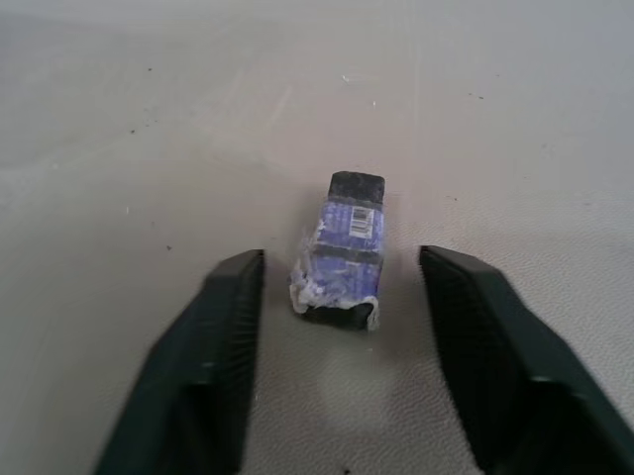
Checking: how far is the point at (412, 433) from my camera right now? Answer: 83 mm
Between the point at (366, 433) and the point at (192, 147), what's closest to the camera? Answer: The point at (366, 433)
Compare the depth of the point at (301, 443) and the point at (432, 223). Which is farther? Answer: The point at (432, 223)
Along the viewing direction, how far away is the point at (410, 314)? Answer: 101 mm
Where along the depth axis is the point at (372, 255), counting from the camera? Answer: 94 mm
